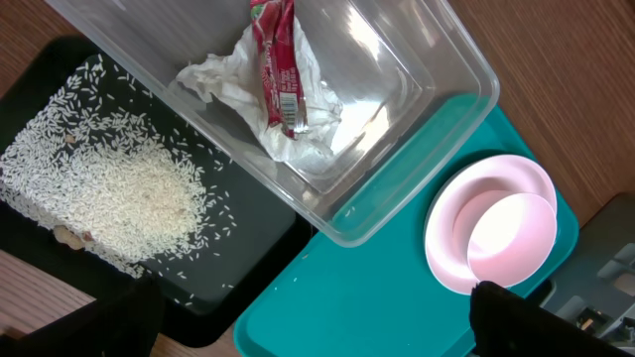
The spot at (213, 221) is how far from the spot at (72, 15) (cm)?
21.1
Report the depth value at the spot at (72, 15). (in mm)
188
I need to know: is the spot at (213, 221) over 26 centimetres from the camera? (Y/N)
Y
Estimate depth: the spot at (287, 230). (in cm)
36.1
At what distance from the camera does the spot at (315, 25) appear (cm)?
30.4
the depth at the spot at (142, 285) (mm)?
85
